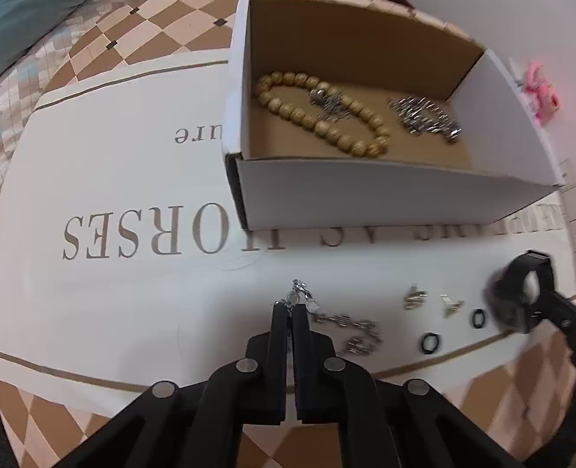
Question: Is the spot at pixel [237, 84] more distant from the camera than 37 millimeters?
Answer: yep

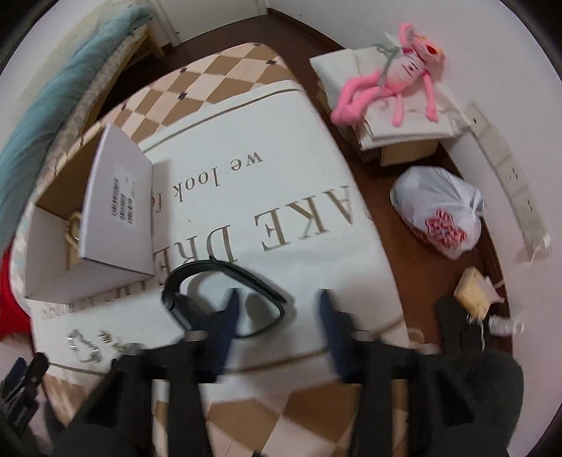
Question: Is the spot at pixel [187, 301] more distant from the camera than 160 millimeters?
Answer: nope

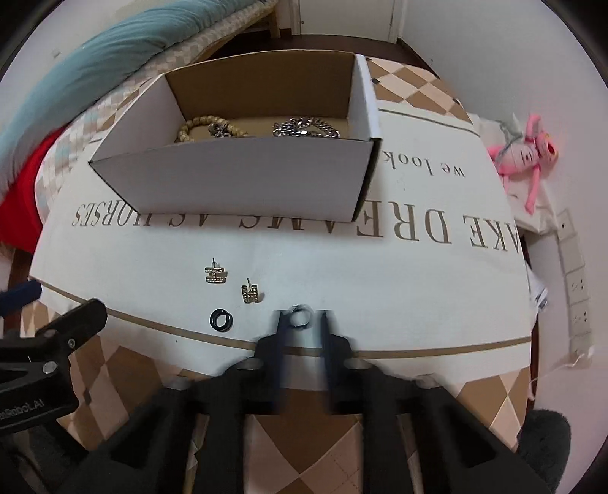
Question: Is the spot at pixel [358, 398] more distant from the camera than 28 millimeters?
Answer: yep

